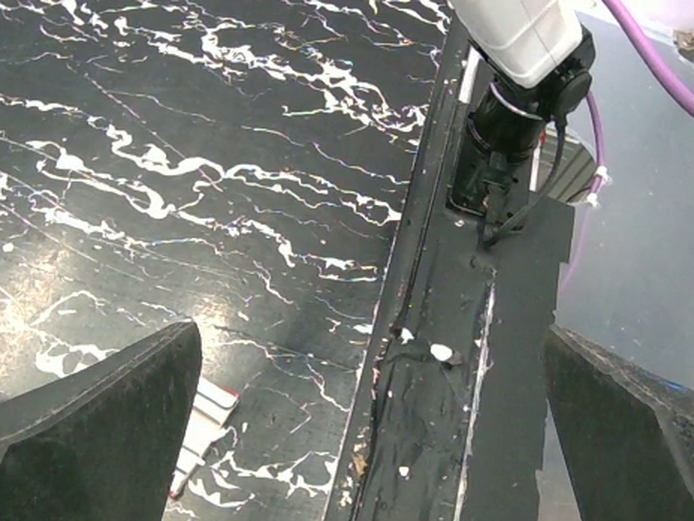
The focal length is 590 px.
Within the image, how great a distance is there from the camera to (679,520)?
80 millimetres

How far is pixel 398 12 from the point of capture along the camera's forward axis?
612 millimetres

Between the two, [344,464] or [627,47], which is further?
[627,47]

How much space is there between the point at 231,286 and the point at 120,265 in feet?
0.254

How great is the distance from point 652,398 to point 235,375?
1.085 ft

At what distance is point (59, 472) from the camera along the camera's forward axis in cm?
8.5

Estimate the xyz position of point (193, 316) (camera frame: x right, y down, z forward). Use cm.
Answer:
(-10.5, 3.9, 40.9)

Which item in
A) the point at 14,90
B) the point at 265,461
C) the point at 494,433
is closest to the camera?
the point at 265,461

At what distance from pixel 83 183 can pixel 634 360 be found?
449 mm

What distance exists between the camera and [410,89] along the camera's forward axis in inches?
22.01

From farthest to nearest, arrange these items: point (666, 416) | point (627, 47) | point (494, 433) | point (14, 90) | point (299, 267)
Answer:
point (627, 47), point (14, 90), point (299, 267), point (494, 433), point (666, 416)

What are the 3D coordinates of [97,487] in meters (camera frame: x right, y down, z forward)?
(-0.041, 0.037, 0.097)

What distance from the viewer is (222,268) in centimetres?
43.1

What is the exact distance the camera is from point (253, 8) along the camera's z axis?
1.884ft

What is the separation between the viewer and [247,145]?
1.609ft

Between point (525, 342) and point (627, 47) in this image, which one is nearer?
point (525, 342)

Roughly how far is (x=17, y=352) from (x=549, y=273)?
15.54 inches

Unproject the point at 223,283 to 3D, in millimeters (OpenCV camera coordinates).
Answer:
(-88, 17, 425)

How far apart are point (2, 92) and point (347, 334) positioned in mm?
334

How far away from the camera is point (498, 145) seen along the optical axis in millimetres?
519

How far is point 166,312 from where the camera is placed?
1.337 feet

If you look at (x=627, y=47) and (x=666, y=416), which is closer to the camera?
(x=666, y=416)

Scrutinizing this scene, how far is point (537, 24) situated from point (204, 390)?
311 millimetres
